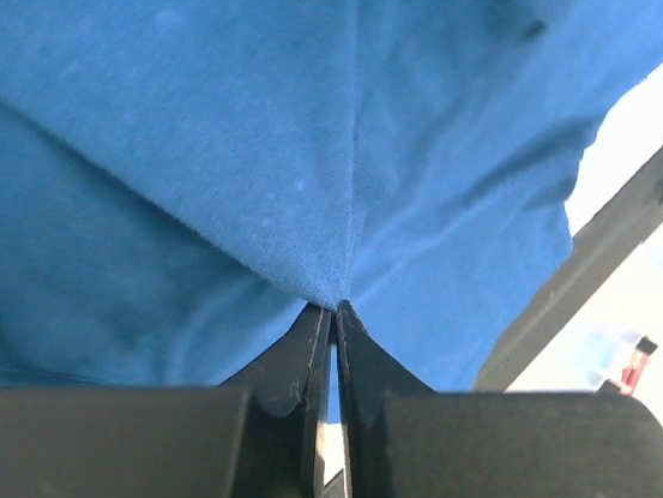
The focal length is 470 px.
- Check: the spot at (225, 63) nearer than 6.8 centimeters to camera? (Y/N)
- N
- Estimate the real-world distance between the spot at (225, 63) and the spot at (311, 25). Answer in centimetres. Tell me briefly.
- Approximately 2.7 centimeters.
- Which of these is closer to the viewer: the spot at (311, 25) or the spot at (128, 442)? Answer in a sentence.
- The spot at (128, 442) is closest.
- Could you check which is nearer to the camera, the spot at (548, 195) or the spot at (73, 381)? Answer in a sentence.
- The nearer one is the spot at (73, 381).
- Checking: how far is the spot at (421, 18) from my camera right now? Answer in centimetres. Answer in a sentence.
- The spot at (421, 18) sits about 15.8 centimeters away.
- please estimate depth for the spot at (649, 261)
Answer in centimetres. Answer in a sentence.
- It's about 54.9 centimeters away.
